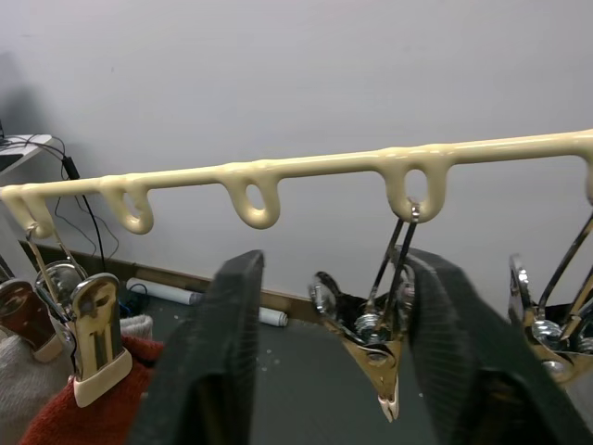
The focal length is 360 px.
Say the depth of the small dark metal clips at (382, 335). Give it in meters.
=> Looks like 0.100 meters.
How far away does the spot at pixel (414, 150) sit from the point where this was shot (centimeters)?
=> Maybe 9.1 centimeters.
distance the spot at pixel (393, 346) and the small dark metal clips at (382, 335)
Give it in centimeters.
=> Roughly 0.4 centimeters in a straight line.
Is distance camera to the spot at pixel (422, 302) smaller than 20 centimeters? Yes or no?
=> yes
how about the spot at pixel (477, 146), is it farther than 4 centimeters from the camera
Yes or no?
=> yes
